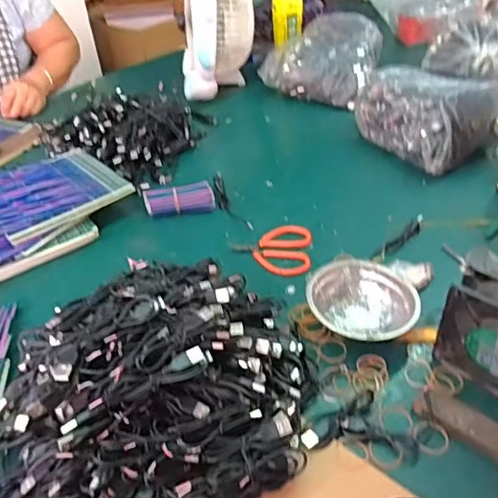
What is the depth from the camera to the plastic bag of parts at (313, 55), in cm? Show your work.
Edge pixels: (263, 60), (380, 60)
Real span across the line of sight ≈ 25.0 cm
Apparent span = 380 - 263 = 117 px
Focal length ≈ 510 px
Distance = focal length · real span / apparent span = 510 · 25.0 / 117 = 109.0 cm
